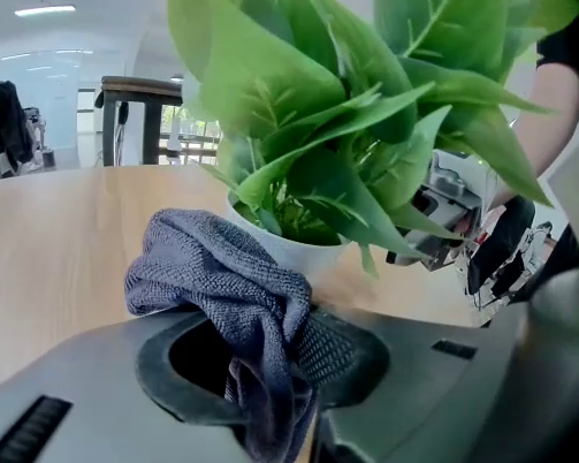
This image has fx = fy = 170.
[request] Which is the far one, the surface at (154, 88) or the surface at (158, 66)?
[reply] The surface at (158, 66).
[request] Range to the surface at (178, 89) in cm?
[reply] 39.6 cm.
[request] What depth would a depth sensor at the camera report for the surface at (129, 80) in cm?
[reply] 26.7 cm.
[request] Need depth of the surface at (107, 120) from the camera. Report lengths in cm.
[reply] 28.6 cm.
